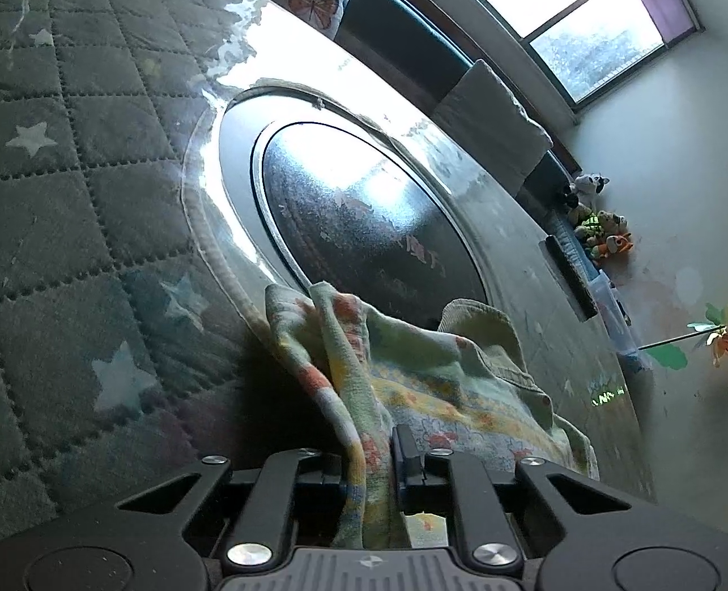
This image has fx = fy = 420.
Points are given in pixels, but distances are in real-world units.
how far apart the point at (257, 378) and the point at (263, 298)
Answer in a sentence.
I get 1.6 inches.
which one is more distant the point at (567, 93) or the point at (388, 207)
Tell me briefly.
the point at (567, 93)
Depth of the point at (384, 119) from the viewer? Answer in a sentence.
It's roughly 17.2 inches from the lens.
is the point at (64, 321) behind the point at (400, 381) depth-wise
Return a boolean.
false
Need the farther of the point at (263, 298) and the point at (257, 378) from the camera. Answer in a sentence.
It would be the point at (263, 298).
